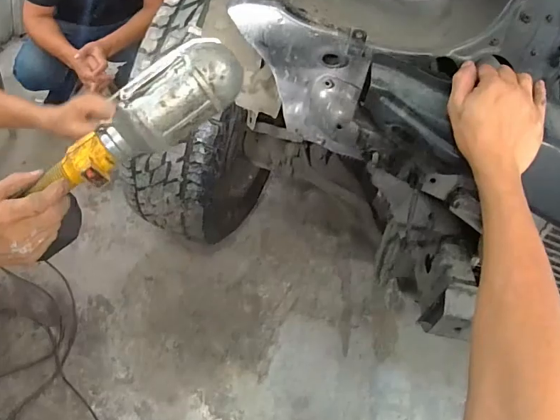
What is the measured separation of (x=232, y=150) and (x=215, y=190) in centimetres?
9.0

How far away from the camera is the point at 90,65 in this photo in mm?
1005

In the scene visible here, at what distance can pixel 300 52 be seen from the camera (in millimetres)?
542

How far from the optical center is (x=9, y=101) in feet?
2.076

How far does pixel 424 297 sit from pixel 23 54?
1.206m

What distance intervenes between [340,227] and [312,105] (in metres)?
0.800

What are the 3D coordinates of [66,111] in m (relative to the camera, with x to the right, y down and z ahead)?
(-0.341, -0.167, 0.639)

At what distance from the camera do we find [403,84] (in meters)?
0.434

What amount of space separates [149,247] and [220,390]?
0.447m

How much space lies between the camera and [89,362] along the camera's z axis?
0.842m

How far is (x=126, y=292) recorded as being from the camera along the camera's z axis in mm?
1012

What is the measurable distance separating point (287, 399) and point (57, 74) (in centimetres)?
108.9

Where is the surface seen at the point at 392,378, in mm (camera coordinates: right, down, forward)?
(295, 415, 1019)

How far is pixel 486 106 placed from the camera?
1.202 feet

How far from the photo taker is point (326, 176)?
1.108 meters

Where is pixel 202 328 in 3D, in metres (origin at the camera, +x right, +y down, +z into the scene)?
(-0.180, 0.281, 0.999)

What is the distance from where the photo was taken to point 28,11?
3.242 feet
